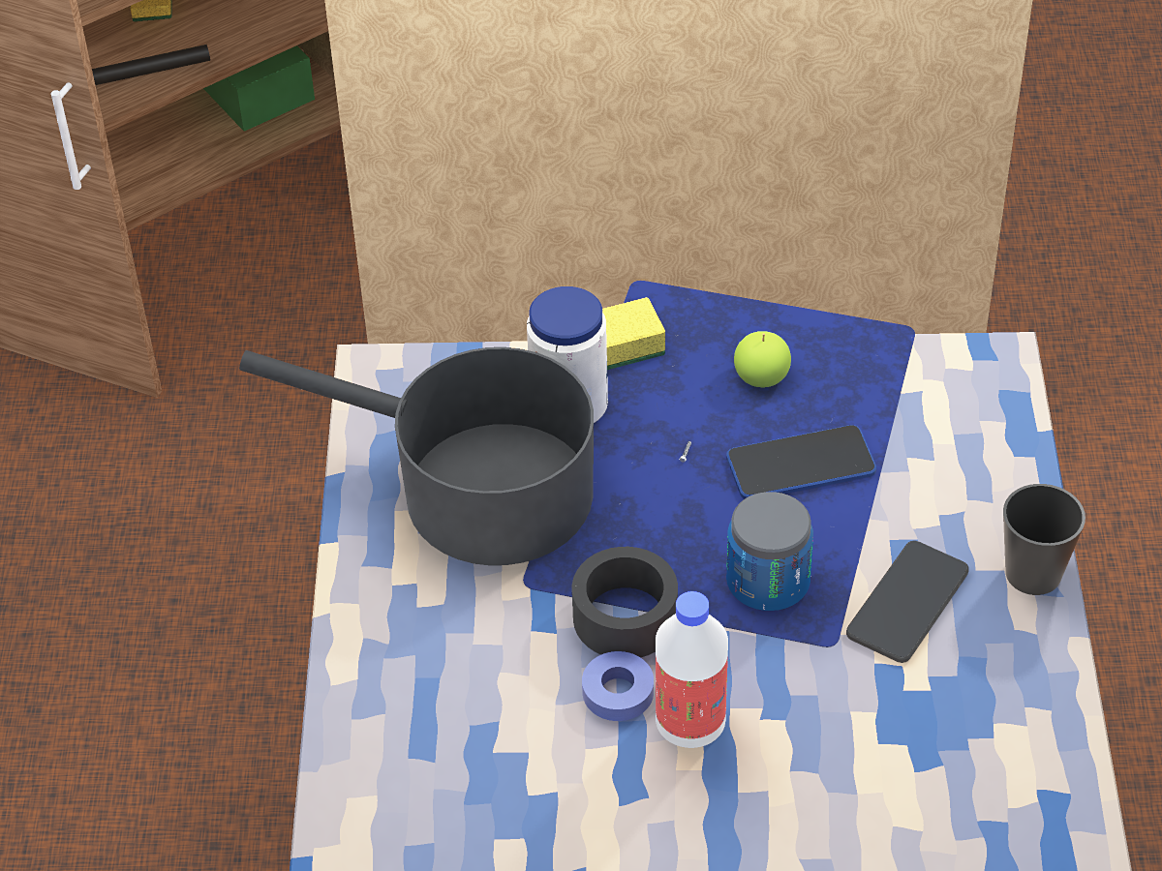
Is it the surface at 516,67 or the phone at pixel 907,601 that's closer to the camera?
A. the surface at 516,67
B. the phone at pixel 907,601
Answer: B
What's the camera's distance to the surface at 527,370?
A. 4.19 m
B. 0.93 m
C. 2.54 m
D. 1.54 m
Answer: C
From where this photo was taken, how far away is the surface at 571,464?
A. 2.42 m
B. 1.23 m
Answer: A
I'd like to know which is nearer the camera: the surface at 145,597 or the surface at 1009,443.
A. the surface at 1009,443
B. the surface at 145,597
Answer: A
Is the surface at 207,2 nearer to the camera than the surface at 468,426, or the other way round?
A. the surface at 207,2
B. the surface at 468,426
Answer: B
